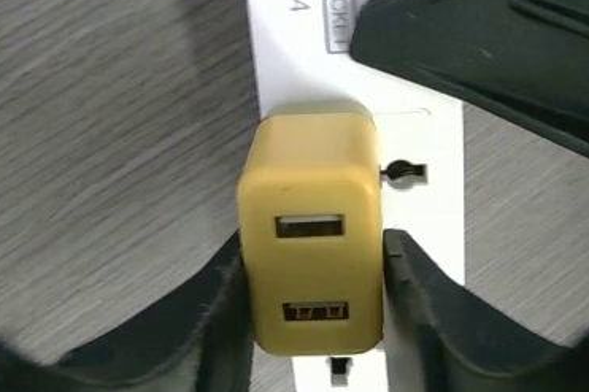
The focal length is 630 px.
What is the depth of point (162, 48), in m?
0.165
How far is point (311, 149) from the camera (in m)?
0.121
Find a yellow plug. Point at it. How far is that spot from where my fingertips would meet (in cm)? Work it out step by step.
Where the fingertips would meet: at (323, 237), depth ≈ 14.9 cm
Yellow plug: at (310, 216), depth ≈ 11.6 cm
Ahead = object depth - fingertip depth = 11.6 - 14.9 = -3.3 cm
Right of the fingertips ≈ -0.2 cm
Down from the fingertips ≈ -0.8 cm
Distance = √(ahead² + right² + down²) = √((-3.3)² + (-0.2)² + (-0.8)²) = 3.4 cm
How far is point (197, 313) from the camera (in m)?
0.091
